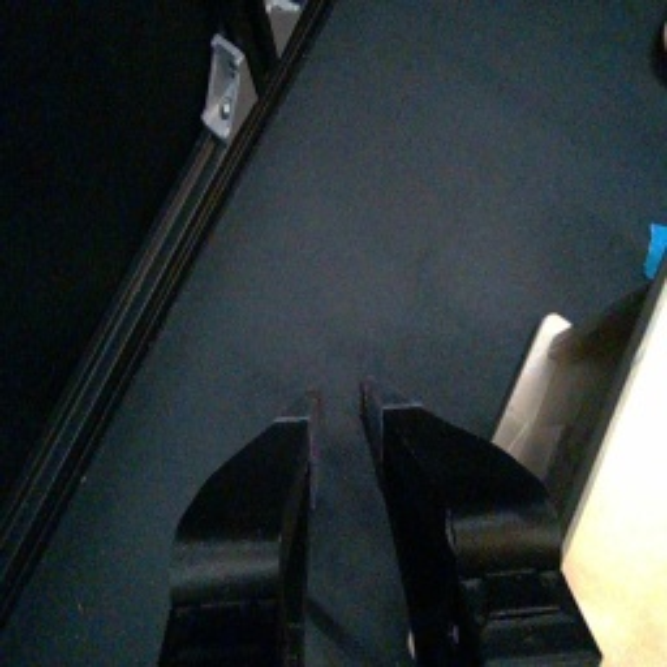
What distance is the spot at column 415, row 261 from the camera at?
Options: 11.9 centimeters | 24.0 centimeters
24.0 centimeters
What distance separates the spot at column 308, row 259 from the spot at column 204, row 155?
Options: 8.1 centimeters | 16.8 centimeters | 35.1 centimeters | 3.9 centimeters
8.1 centimeters
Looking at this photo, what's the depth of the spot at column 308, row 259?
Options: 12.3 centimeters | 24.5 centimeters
24.5 centimeters
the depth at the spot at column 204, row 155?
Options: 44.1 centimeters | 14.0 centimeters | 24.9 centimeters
24.9 centimeters
